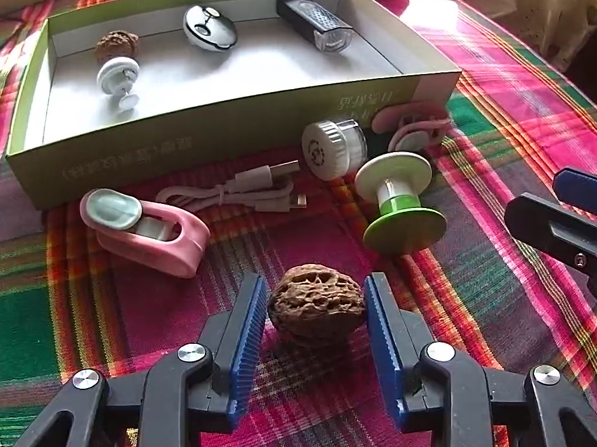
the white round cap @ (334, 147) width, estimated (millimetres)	29
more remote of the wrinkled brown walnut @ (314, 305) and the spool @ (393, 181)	spool
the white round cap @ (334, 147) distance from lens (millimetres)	148
